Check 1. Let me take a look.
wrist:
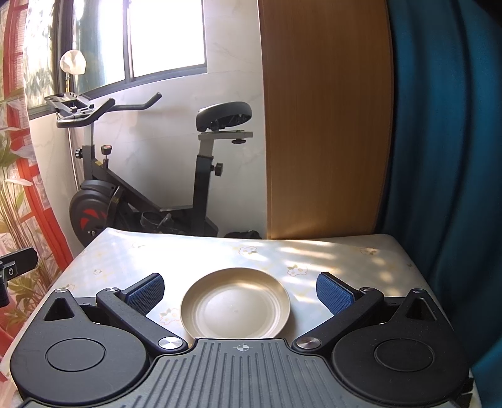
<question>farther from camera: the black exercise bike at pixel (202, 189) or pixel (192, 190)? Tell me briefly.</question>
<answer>Pixel (192, 190) lies farther out.</answer>
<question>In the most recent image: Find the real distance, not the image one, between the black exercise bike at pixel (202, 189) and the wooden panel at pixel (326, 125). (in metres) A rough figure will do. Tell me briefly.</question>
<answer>0.59 meters</answer>
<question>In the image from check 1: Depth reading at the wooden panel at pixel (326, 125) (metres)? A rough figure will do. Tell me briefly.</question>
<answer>Its depth is about 0.48 meters.</answer>
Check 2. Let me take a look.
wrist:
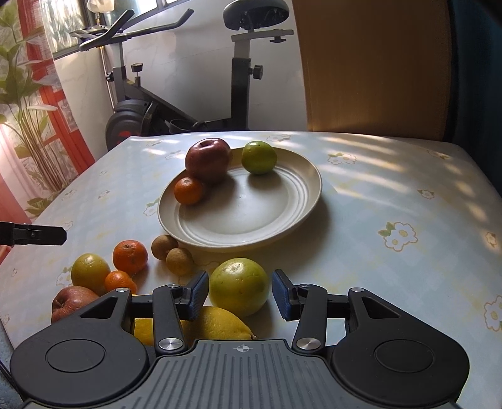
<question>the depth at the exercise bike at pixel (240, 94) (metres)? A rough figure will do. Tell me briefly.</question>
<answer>It's about 0.75 meters away.</answer>
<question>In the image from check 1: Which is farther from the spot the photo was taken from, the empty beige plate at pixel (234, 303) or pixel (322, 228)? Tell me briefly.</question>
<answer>Looks like pixel (322, 228).</answer>
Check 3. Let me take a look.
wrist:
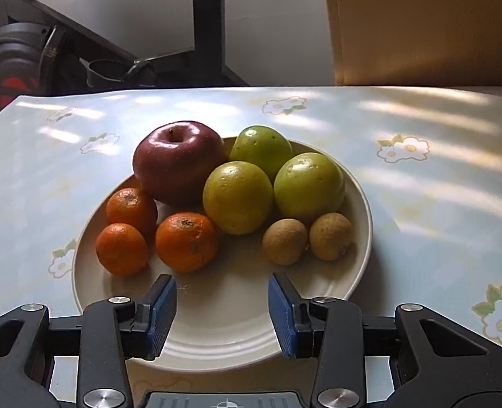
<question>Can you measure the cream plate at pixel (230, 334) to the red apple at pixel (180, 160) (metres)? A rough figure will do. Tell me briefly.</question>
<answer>Best guess: 0.12 meters.</answer>
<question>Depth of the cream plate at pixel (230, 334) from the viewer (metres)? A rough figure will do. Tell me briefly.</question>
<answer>0.22 meters or so.</answer>
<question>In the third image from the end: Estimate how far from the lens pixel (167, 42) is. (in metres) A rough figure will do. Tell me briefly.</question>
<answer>The camera is 0.98 meters from pixel (167, 42).</answer>
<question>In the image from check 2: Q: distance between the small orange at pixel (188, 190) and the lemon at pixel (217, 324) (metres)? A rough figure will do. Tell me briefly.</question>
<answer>The distance is about 0.19 meters.</answer>
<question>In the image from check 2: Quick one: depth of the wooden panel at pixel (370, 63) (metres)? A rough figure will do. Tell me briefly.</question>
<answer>That's 0.31 meters.</answer>
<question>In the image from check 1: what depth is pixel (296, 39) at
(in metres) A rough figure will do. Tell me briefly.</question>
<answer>Pixel (296, 39) sits about 0.38 meters away.</answer>
